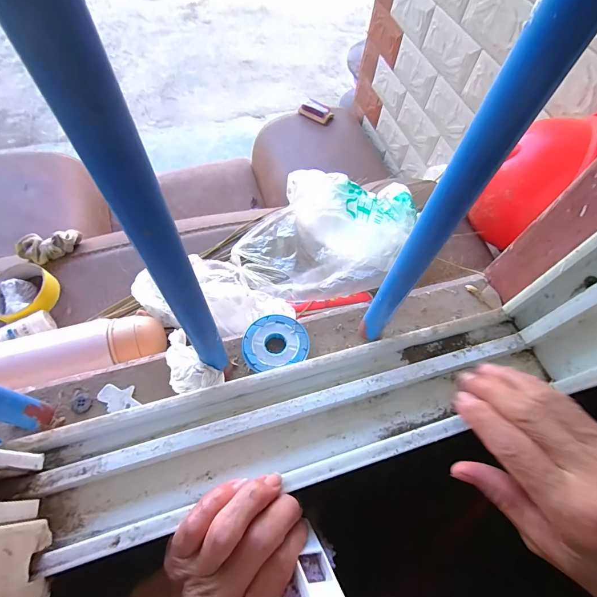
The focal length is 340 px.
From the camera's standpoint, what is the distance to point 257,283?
488mm

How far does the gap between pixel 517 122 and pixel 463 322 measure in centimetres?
19.3

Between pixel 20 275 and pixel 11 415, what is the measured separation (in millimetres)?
354

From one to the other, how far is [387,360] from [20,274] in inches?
20.89

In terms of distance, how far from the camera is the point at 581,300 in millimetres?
227

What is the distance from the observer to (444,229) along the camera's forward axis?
182 mm

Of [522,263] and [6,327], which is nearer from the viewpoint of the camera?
[522,263]

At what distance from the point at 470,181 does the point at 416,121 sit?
988 mm

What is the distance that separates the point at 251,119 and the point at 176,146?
559mm

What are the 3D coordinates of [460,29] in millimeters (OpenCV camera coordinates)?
(359, -593, 750)

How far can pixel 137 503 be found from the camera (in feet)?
0.758

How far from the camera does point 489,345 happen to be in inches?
11.00

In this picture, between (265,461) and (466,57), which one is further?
(466,57)

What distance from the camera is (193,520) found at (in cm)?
19.7

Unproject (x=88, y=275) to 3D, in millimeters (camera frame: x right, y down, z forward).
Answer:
(-316, -35, 512)

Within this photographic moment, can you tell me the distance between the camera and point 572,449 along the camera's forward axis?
0.182 m

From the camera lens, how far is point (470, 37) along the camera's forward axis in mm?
732

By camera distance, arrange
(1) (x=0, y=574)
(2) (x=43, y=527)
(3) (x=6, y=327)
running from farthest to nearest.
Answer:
(3) (x=6, y=327), (2) (x=43, y=527), (1) (x=0, y=574)

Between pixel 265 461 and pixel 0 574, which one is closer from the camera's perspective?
pixel 0 574

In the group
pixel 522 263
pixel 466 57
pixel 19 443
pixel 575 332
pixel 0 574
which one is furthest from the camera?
pixel 466 57

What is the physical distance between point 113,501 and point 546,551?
26.7 cm

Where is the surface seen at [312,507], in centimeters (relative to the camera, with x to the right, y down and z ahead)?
(1.9, 28.6, 46.4)

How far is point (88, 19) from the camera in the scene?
87 millimetres
